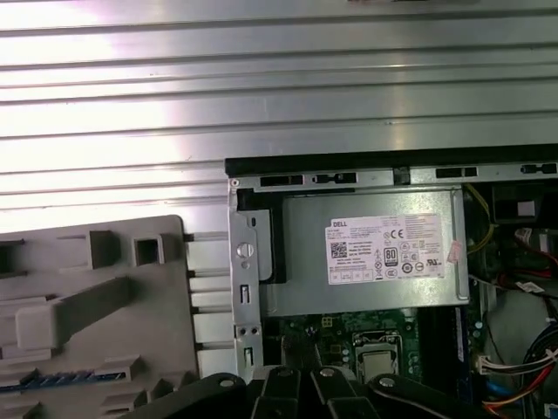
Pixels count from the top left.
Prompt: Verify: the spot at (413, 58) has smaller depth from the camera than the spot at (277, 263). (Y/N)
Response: N

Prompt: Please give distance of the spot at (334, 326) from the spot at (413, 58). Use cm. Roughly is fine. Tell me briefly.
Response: 31 cm

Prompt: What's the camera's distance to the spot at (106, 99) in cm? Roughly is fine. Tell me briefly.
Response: Somewhere near 38 cm.

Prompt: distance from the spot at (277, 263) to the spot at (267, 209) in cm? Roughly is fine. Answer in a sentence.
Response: I get 3 cm.

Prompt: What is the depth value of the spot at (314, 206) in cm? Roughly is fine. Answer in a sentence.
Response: The camera is 23 cm from the spot at (314, 206).

